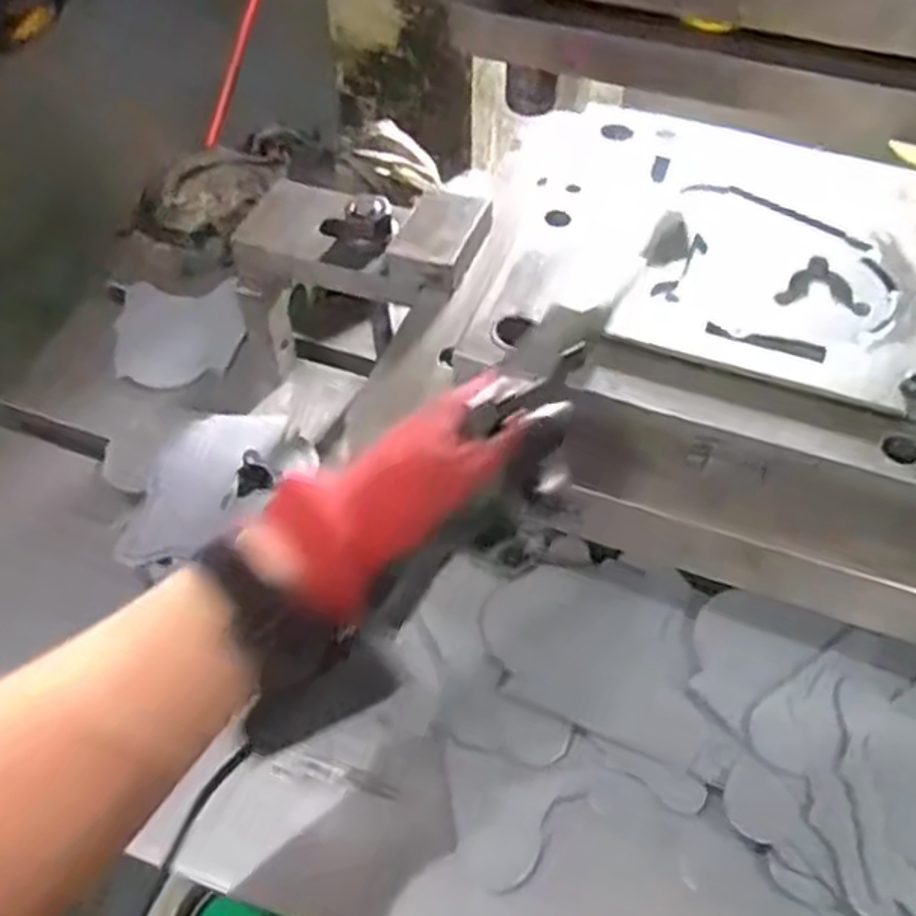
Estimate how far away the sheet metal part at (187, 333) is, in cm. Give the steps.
Endpoints: (115, 330), (245, 330)
True size ≈ 11.7 cm
Apparent size = 245 - 115 = 130 px
Focal length ≈ 930 px
Depth = focal length × true size / apparent size = 930 × 11.7 / 130 = 83.7 cm
